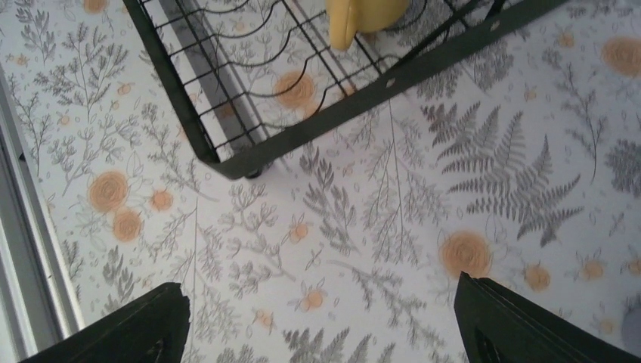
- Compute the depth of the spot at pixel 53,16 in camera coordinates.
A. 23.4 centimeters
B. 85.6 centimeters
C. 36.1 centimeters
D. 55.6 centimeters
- C.
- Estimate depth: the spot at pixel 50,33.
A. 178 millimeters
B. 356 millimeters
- B.
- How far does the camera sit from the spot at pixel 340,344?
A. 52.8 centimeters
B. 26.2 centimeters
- B.
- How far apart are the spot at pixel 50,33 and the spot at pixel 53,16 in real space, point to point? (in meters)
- 0.022 meters
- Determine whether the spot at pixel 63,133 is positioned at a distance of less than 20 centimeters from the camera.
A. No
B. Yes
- A.
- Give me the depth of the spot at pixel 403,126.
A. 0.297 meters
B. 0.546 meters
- A.
